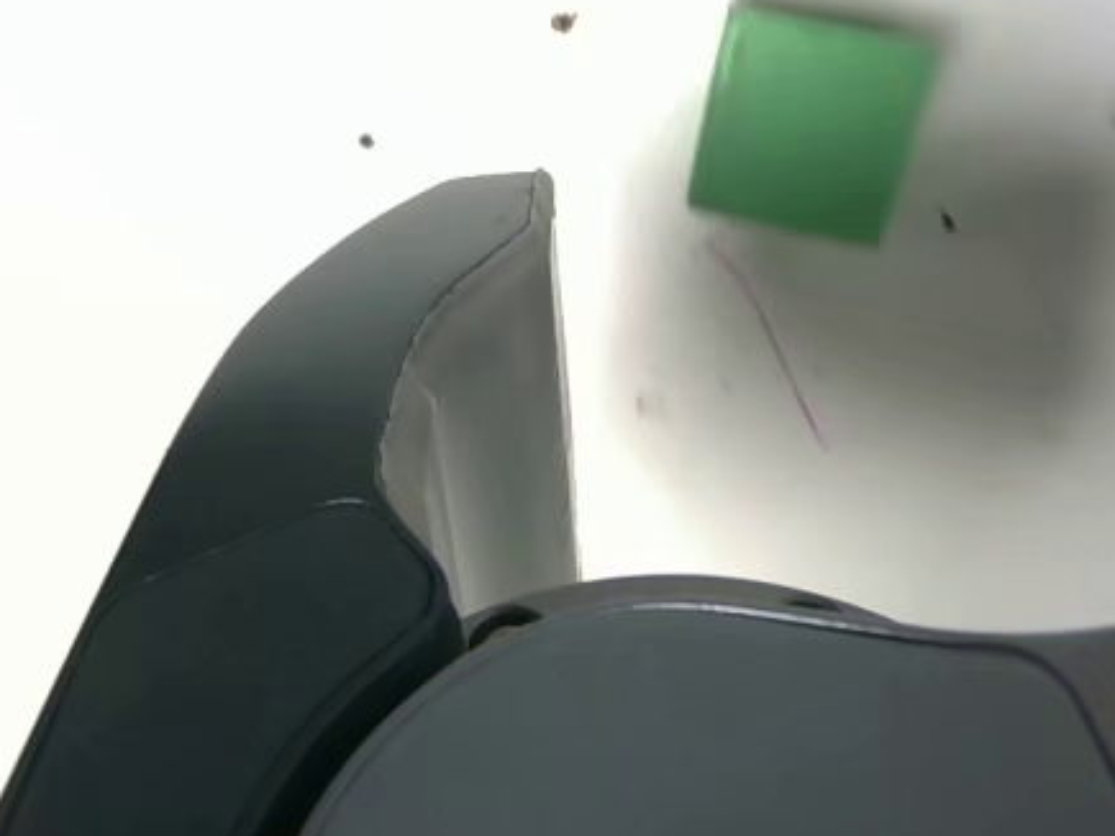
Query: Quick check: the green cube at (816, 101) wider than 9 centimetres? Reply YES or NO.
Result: NO
